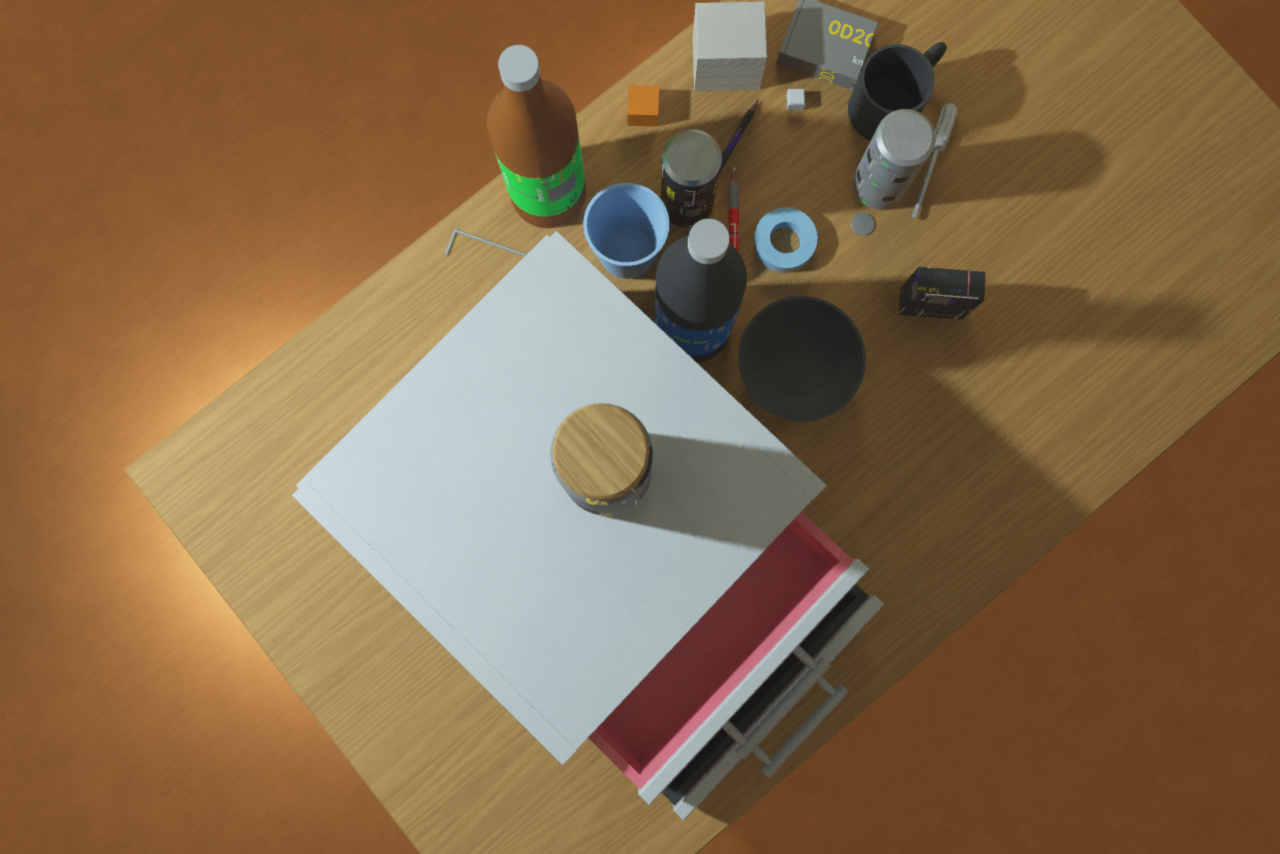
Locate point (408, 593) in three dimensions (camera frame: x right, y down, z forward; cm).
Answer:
(-18.2, 13.1, 97.2)

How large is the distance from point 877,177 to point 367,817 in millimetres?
1285

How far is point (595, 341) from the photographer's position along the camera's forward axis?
99.9 centimetres

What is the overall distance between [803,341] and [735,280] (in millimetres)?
221

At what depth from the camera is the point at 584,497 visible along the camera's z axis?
85.0 centimetres

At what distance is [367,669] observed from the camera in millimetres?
1173

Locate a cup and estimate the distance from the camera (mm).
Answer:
(626, 228), 1226 mm

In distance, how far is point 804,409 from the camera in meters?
1.19

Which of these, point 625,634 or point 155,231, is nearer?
point 625,634

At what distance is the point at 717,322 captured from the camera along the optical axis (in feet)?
3.42

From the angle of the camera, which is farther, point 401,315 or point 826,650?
point 401,315

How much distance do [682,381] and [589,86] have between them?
1187 millimetres

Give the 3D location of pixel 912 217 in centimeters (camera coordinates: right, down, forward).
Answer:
(26.9, -20.7, 122.4)

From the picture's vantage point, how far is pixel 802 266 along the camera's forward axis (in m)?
1.22

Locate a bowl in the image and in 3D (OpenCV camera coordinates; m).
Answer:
(802, 358), at (0.159, -0.067, 1.208)

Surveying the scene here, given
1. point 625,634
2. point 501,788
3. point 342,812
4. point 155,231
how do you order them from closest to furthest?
point 625,634
point 501,788
point 342,812
point 155,231

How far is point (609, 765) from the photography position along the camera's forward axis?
116.1 cm

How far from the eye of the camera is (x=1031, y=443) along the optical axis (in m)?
1.20

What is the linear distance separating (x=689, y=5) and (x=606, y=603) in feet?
4.56
